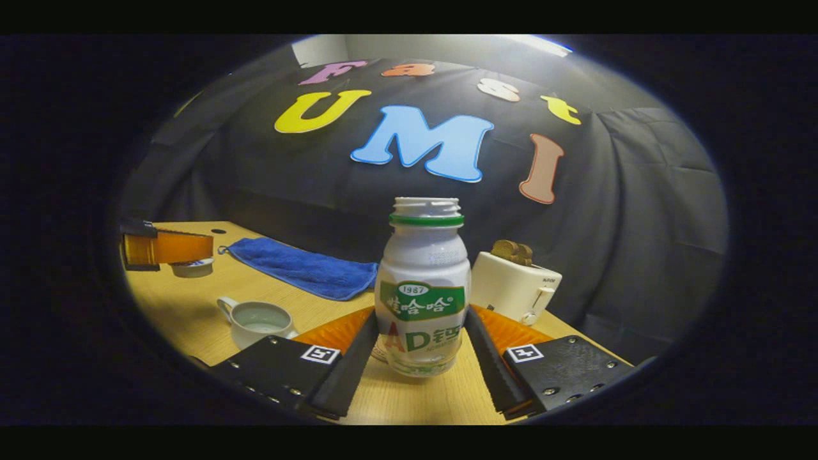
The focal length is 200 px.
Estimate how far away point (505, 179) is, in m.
0.489
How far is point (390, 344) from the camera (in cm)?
12.4
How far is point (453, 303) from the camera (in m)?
0.109
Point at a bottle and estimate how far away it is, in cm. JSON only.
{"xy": [424, 269], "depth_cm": 10.4}
